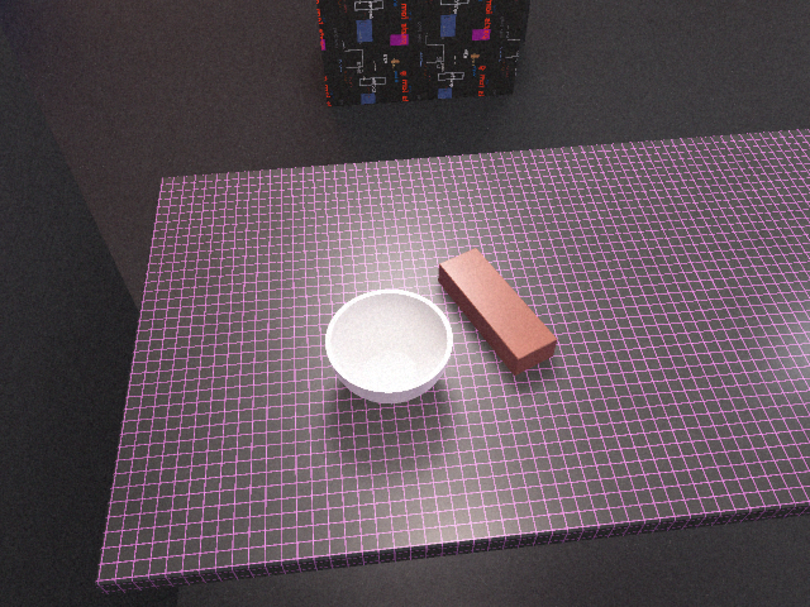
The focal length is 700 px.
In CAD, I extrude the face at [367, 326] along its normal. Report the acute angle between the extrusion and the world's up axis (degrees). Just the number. 59
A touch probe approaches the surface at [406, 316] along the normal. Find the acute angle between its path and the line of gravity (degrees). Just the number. 66
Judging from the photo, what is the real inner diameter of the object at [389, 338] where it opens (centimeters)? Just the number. 11
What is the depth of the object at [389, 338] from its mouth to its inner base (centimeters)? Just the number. 6
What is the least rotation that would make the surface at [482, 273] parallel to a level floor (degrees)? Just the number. 0
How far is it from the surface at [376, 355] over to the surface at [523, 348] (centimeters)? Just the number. 15
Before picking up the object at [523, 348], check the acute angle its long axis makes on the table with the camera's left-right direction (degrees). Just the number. 60
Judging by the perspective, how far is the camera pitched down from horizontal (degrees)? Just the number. 51
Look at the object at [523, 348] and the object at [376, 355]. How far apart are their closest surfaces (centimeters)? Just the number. 5
